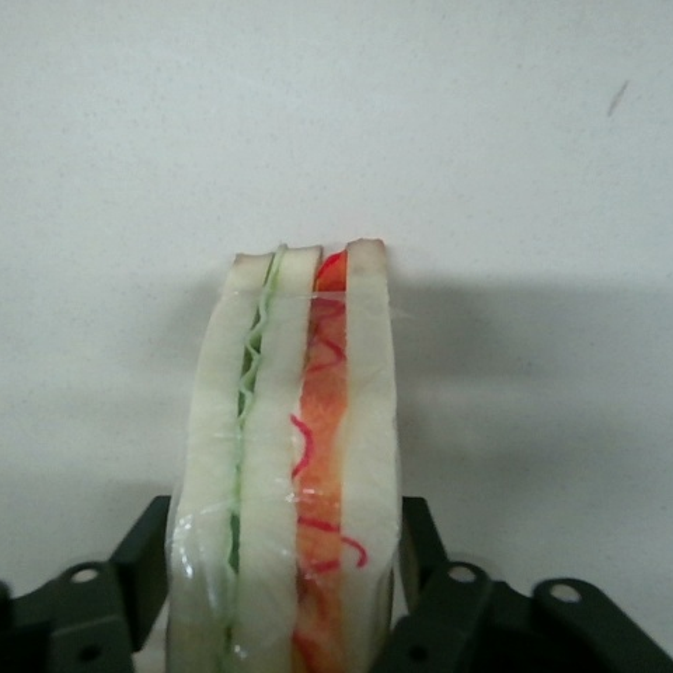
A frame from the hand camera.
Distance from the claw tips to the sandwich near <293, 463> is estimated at 2.0 inches.
